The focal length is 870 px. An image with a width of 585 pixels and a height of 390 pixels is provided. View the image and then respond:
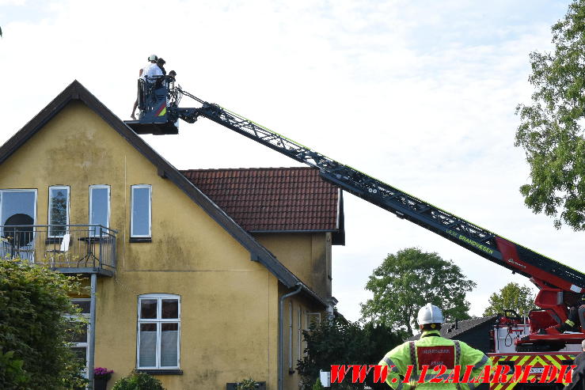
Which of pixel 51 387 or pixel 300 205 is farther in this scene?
pixel 300 205

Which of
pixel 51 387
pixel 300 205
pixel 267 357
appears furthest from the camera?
pixel 300 205

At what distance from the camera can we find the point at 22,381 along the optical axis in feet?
26.5

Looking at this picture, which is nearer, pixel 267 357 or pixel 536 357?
pixel 536 357

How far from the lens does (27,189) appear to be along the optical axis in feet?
68.4

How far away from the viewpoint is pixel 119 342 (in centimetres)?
1980

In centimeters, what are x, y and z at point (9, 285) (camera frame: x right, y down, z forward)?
(-292, 94, 893)

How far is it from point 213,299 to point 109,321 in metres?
2.44

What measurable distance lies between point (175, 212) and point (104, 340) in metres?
3.35

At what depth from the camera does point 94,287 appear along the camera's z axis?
1902 centimetres

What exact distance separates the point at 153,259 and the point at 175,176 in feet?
6.53

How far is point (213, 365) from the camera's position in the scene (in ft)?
64.1

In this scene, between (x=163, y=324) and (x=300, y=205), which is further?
(x=300, y=205)

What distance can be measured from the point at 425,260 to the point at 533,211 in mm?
46688

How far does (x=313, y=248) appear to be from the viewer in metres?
25.8

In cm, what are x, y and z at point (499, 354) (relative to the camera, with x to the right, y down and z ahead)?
(389, 300, 1630)

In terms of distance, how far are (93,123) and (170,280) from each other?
425 cm

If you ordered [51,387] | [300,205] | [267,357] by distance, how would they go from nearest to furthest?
[51,387] → [267,357] → [300,205]

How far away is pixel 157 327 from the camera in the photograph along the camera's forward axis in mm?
19859

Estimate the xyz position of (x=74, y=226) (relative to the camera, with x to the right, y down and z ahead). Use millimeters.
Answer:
(-5065, 737, 20141)

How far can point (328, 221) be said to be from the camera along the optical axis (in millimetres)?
25234

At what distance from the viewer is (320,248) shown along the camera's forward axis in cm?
2577

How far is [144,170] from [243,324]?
4.37 m
